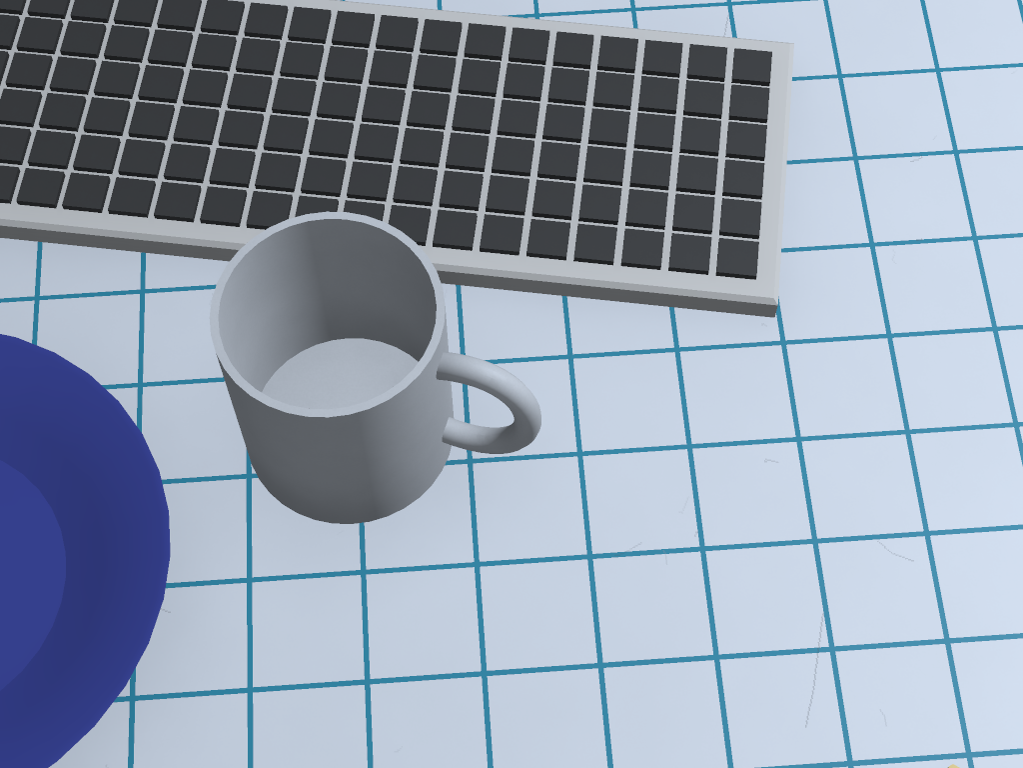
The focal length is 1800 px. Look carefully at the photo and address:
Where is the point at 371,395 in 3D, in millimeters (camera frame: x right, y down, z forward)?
(-55, 4, 705)

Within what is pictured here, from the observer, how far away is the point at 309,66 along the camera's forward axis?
76.2 cm

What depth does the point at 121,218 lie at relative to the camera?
0.731 metres

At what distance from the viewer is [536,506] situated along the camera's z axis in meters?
0.688

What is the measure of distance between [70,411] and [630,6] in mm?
304

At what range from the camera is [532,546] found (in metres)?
0.681

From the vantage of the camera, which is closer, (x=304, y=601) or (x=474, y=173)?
(x=304, y=601)

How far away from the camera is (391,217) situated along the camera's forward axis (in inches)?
28.64

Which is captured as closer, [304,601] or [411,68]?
[304,601]

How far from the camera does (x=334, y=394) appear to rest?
2.316ft

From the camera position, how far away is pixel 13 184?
0.736m

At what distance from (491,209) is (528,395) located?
124 mm

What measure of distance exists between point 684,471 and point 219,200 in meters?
0.218

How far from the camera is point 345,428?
2.007 ft

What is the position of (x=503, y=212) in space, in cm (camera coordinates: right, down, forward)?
(-0.3, -7.0, 73.1)

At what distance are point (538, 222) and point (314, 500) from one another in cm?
14.9

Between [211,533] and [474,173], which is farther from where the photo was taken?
[474,173]
